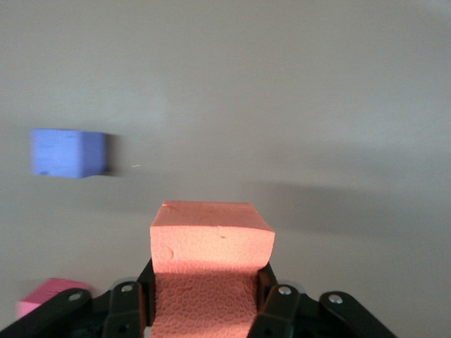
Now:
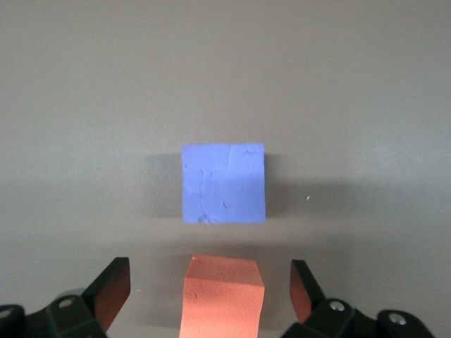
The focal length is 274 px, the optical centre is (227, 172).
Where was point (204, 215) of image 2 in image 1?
[44, 170]
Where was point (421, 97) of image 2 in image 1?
[214, 102]
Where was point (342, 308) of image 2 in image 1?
on the gripper
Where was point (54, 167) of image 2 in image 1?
out of view
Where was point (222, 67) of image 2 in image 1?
[80, 70]
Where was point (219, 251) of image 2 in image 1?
[77, 193]
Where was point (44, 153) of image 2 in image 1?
out of view
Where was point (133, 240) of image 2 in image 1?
[25, 181]
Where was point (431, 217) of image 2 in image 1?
[213, 185]
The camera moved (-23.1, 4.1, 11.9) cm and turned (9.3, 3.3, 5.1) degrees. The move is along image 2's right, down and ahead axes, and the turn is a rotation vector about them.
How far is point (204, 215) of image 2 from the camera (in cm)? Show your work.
Same point in image 1: (44, 170)
Lens distortion: small
Corrected for the turn = (44, 170) rotated by (-9.3, -3.3, -5.1) degrees = (19, 234)
Parallax in x = 19 - 204 = -185 px
Pixels from centre = 19 - 227 = -208 px
Depth = (focal length * move right - pixels from centre * move ahead) / parallax = (274 * (-23.1) - (-208) * 11.9) / (-185) = (-6329.4 - (-2475.2)) / (-185) = -3854.2 / (-185) = 20.8 cm
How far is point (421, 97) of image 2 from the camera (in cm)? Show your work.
Same point in image 1: (214, 102)
Lens distortion: small
Corrected for the turn = (214, 102) rotated by (-9.3, -3.3, -5.1) degrees = (195, 150)
Parallax in x = 195 - 421 = -226 px
Pixels from centre = 195 - 227 = -32 px
Depth = (focal length * move right - pixels from centre * move ahead) / parallax = (274 * (-23.1) - (-32) * 11.9) / (-226) = (-6329.4 - (-380.8)) / (-226) = -5948.6 / (-226) = 26.3 cm
